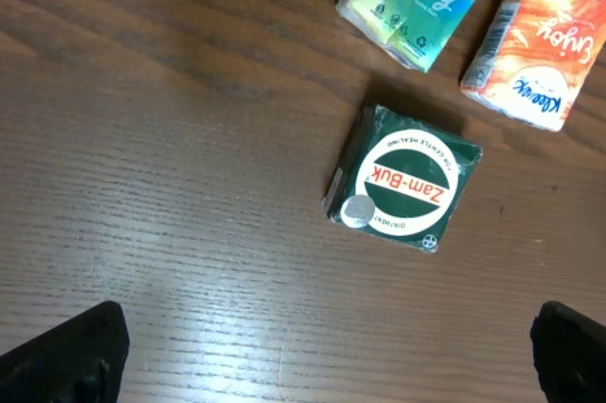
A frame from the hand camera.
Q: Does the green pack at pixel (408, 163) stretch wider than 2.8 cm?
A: yes
